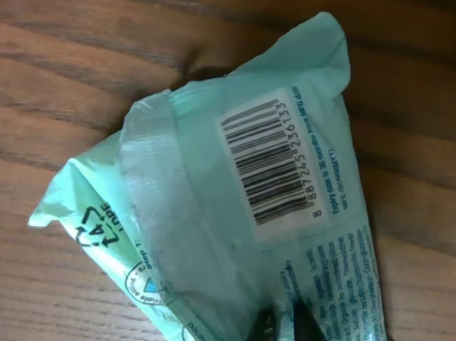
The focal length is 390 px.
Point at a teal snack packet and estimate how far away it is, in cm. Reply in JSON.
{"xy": [210, 206], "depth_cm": 8.6}
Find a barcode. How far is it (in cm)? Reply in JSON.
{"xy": [259, 126], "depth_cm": 8.3}
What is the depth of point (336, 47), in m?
0.087
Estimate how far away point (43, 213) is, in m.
0.095
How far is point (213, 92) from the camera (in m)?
0.085
